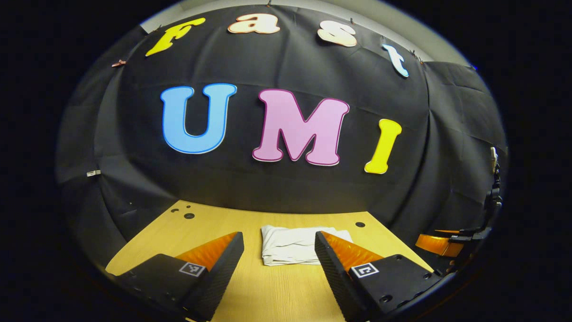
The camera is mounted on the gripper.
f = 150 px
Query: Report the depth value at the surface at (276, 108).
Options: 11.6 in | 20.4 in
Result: 20.4 in
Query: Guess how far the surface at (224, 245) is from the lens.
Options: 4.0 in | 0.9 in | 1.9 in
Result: 4.0 in
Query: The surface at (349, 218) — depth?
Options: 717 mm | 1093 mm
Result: 717 mm
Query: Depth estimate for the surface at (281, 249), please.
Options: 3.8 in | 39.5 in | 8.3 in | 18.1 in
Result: 18.1 in
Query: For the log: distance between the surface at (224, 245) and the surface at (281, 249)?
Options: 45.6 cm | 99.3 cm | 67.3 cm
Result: 45.6 cm
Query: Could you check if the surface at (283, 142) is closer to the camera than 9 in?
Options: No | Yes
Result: No
